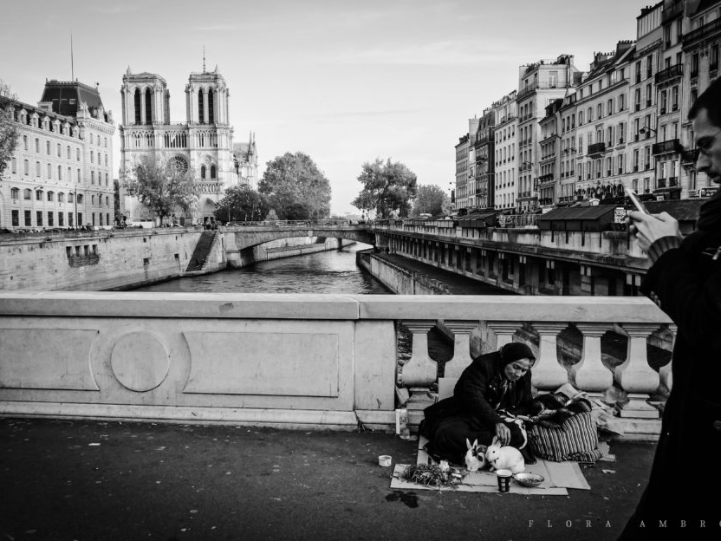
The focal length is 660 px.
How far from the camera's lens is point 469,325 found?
15.2 ft

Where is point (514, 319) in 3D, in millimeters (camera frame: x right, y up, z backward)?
(1072, -341, -4548)

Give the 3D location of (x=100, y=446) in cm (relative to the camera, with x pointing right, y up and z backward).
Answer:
(-174, -118, -452)

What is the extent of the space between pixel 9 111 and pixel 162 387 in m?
62.6

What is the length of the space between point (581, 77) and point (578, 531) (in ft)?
232

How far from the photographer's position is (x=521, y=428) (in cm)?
418

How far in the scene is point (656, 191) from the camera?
40.3 m

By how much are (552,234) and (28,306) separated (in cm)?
2439

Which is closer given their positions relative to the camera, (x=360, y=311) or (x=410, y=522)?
(x=410, y=522)

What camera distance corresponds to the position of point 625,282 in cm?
2259

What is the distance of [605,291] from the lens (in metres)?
24.0

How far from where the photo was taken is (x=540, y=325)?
182 inches

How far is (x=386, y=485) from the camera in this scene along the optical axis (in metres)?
3.85

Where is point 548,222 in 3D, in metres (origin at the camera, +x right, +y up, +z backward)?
(9.34, 2.38, -32.28)

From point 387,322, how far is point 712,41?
39.4 metres

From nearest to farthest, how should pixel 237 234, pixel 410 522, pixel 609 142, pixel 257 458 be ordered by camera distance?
pixel 410 522
pixel 257 458
pixel 609 142
pixel 237 234

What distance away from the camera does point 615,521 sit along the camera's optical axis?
3.34 metres

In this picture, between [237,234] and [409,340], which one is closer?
[409,340]

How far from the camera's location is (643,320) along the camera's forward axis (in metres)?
4.37

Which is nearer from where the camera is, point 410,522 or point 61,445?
point 410,522

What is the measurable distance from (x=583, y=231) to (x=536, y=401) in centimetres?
2268

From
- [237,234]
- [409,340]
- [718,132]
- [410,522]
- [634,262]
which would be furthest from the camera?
[237,234]

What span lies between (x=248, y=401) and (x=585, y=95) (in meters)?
58.3
